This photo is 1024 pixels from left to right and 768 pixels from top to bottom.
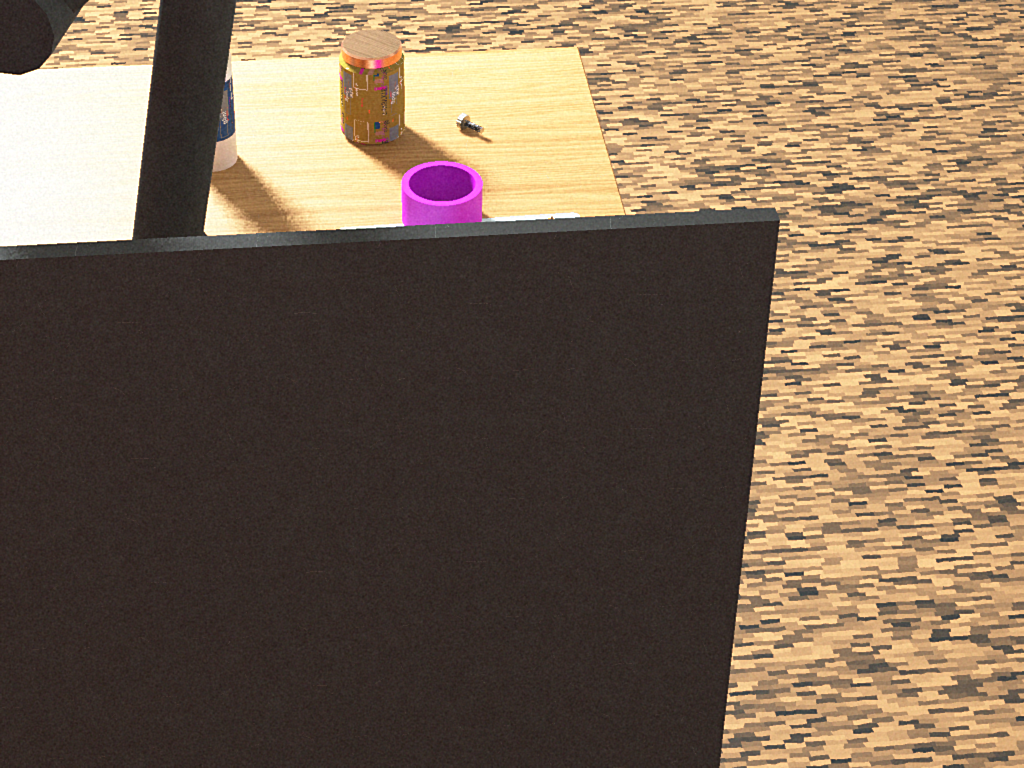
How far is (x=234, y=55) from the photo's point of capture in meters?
4.633

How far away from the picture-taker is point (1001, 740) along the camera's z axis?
125.75 inches

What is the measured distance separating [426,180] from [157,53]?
587mm

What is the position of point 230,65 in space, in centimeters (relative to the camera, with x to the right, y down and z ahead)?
(-32.3, -36.5, 264.9)

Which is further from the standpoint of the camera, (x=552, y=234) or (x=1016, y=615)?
(x=1016, y=615)

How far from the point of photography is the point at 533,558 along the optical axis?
2131 mm

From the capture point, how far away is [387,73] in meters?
2.700

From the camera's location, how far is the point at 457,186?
265.4cm

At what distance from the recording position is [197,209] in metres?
2.213

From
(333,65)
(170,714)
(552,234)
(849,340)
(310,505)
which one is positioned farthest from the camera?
(849,340)

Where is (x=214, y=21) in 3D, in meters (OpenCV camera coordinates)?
(-0.267, -0.325, 2.074)

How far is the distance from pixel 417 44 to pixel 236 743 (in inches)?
104.78

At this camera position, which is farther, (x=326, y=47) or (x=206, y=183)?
(x=326, y=47)

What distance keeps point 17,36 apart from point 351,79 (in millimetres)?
790

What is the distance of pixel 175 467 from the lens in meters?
2.014

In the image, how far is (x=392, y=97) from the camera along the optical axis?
272.5cm

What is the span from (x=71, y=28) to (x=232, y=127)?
2134 mm
